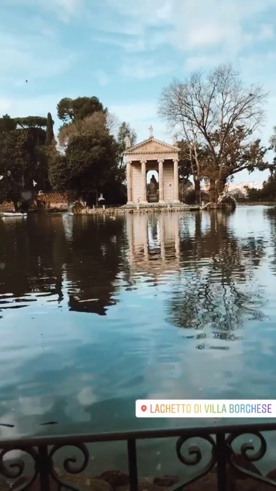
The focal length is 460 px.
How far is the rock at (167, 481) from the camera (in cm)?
314.5
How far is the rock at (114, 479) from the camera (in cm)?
318.9
